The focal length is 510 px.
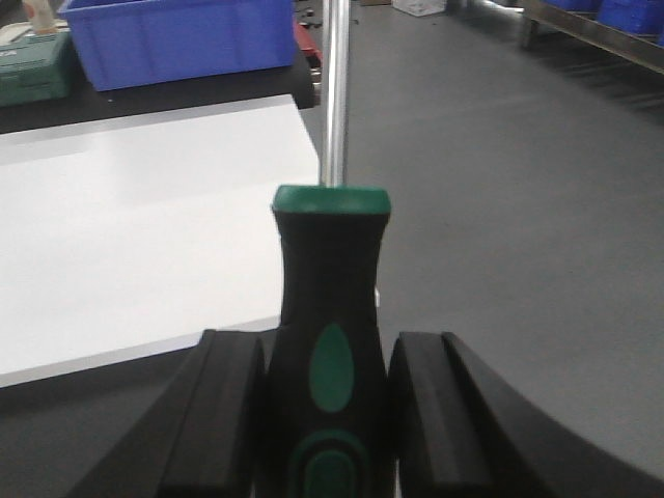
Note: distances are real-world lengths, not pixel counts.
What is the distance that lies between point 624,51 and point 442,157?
1041 mm

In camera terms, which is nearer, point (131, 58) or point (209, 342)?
point (209, 342)

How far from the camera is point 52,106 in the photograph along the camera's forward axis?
3.579 feet

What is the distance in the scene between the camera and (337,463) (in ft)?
0.31

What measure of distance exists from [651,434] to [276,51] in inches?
49.18

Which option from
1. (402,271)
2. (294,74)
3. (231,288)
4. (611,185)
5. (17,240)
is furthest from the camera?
(611,185)

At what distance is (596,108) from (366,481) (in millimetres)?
2990

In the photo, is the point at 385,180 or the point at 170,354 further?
the point at 385,180

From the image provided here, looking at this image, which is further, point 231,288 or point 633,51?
point 633,51

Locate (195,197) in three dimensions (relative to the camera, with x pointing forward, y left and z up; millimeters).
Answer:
(827, 217, 55)

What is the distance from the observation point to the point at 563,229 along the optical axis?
6.146 ft

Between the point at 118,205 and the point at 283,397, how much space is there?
0.80 m

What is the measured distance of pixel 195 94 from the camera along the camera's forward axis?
3.690 feet

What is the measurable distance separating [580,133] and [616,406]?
1550 millimetres

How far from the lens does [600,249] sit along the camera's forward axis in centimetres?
177.5

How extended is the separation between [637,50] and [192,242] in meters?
2.49

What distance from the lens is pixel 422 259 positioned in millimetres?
1795

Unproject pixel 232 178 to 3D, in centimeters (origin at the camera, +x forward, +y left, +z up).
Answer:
(86.9, 16.6, 9.0)

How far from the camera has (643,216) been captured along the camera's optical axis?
6.263ft

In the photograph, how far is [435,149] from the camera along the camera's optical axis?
2.42 meters

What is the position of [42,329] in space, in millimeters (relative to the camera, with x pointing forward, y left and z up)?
(608, 338, -114)

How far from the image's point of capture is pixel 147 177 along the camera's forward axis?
88.7 centimetres

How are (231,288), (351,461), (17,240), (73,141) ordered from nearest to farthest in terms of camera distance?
(351,461), (231,288), (17,240), (73,141)
